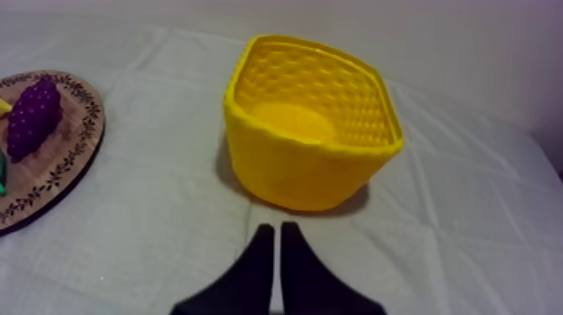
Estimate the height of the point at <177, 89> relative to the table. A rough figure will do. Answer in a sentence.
It's 0.00 m up.
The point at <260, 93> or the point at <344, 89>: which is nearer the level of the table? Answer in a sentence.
The point at <260, 93> is lower.
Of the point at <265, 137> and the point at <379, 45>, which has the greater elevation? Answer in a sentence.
The point at <265, 137> is higher.
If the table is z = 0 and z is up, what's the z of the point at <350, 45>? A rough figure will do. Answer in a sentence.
It's 0.04 m up.
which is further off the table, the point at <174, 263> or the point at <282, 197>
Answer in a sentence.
It's the point at <282, 197>.
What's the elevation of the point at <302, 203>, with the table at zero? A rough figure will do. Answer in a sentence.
It's 0.02 m up.
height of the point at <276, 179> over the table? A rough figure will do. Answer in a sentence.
Its height is 0.05 m.
